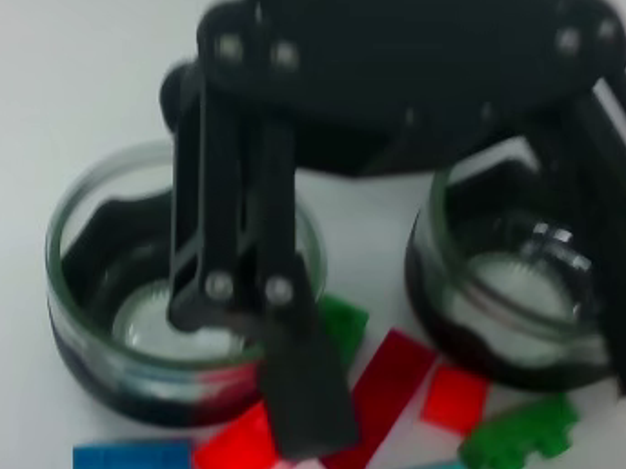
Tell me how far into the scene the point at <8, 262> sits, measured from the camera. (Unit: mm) approximately 333 millimeters
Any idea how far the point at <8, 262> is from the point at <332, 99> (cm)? approximately 17.1 centimeters
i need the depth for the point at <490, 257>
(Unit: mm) approximately 353 millimeters
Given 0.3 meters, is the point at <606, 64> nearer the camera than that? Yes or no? yes
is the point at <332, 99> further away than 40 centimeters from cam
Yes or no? no
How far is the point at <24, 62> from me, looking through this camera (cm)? approximately 38.1 centimeters
